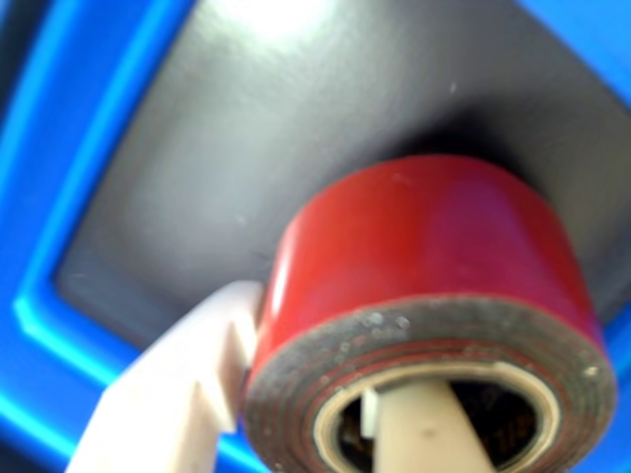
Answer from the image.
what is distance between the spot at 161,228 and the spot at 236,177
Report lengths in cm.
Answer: about 3.3 cm
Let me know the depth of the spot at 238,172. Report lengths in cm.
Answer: about 13.3 cm
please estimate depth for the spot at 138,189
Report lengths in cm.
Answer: about 13.7 cm
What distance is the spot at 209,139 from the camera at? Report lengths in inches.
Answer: about 5.0 in
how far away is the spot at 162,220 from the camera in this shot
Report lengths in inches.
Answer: about 5.6 in
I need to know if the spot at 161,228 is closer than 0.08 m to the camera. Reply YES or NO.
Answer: NO
